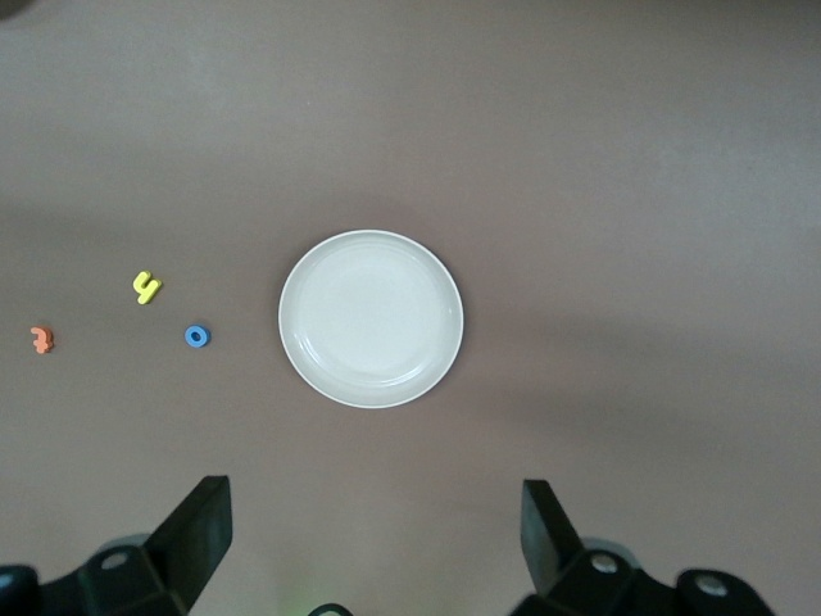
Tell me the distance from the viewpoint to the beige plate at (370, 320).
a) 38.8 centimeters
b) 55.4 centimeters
b)
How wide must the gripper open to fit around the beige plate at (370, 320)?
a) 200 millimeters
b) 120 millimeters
a)
